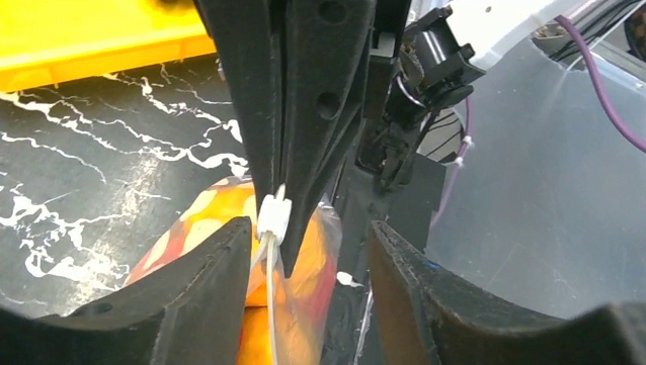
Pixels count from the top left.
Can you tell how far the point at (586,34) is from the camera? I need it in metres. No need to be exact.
0.66 metres from the camera.

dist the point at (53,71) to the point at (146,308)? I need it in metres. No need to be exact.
Roughly 0.41 metres.

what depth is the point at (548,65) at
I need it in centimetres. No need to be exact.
70 centimetres.

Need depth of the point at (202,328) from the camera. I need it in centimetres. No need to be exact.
Approximately 9 centimetres.

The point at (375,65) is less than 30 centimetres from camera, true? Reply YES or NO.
YES

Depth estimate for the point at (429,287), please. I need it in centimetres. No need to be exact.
About 9 centimetres from the camera.

